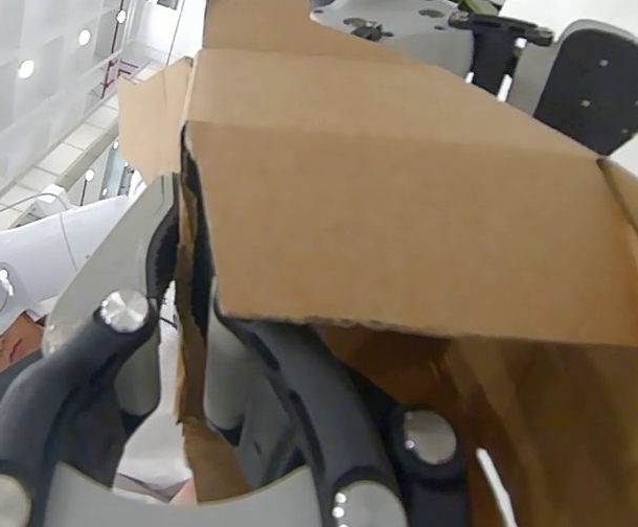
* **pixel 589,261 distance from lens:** 3 in
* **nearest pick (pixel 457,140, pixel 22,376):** pixel 22,376
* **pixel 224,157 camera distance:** 3 in
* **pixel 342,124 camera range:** 4 in
